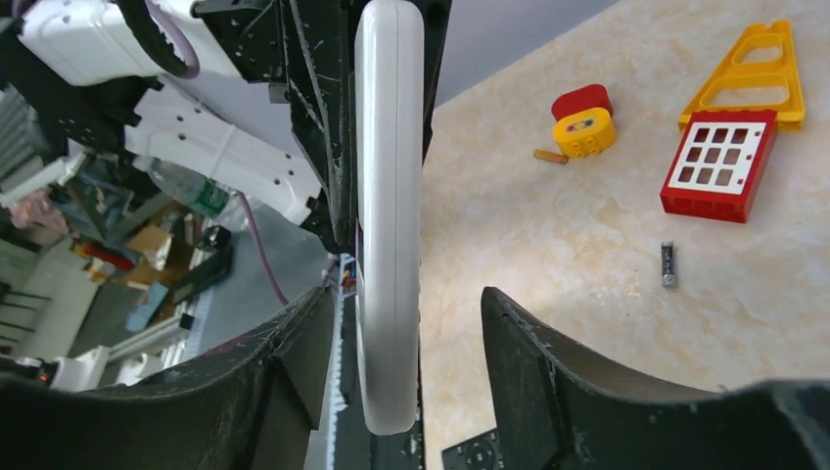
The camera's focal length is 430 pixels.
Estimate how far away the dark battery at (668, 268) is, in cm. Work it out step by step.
Real span: about 4.1 cm
Endpoints: (668, 242), (668, 287)
Span in the image = 287 - 242 = 45 px
Distance = focal length * real span / span in the image = 430 * 4.1 / 45 = 39.2 cm
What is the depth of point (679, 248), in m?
0.380
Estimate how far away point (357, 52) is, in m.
0.122
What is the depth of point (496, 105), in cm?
62.1
